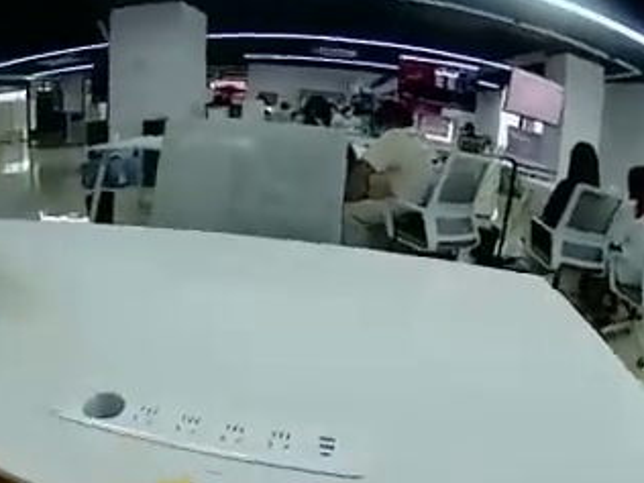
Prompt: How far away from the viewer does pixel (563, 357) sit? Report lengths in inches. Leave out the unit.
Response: 21.5

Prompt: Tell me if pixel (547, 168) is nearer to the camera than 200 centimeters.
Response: no

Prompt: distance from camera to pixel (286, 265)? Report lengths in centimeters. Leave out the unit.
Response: 75.1

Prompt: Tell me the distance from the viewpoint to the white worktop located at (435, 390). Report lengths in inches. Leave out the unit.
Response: 17.6

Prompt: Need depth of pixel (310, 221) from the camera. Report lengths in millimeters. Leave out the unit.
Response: 966

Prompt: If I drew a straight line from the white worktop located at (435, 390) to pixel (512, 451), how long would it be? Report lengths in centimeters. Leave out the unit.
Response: 11.7

